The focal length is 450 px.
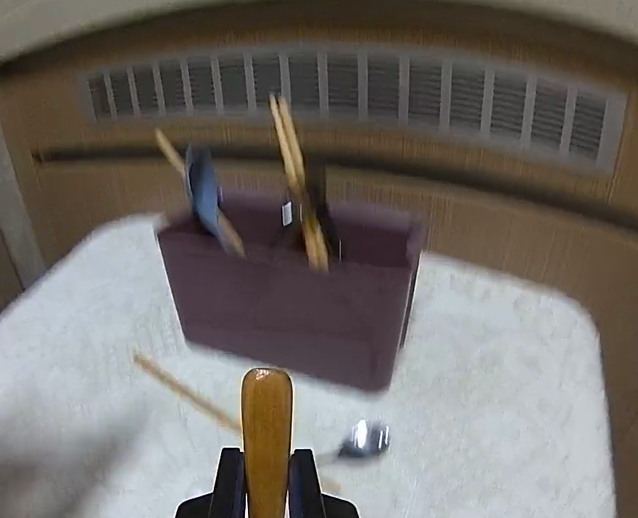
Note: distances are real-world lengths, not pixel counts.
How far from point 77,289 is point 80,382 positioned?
0.160 m

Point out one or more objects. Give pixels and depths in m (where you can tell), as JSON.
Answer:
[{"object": "metal spoon", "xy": [364, 440], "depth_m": 0.297}, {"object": "purple utensil holder", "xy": [291, 304], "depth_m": 0.298}, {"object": "wooden spoon", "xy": [266, 435], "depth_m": 0.102}, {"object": "single chopstick", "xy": [190, 395], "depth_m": 0.333}, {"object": "vent grille", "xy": [342, 94], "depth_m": 0.407}, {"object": "white lace tablecloth", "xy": [487, 398]}]

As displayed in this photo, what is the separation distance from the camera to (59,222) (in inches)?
24.92

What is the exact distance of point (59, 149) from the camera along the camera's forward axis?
553 millimetres

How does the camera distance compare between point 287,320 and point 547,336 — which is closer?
point 287,320

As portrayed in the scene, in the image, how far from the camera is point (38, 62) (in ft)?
1.585

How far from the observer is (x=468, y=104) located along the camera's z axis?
37.3cm

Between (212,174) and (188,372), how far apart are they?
167 millimetres

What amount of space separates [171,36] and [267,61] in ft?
0.376

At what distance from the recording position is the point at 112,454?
0.282 meters

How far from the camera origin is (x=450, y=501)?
0.836ft

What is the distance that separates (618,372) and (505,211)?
0.806 ft

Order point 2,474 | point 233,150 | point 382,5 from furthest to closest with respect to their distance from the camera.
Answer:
1. point 233,150
2. point 382,5
3. point 2,474

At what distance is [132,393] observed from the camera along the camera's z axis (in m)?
0.334

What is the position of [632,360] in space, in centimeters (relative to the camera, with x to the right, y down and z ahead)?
(37.3, 9.5, 42.2)

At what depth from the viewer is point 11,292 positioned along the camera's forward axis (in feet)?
2.038

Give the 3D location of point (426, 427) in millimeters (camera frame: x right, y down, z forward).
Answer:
(82, 121, 307)

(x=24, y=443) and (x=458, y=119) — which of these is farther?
(x=458, y=119)
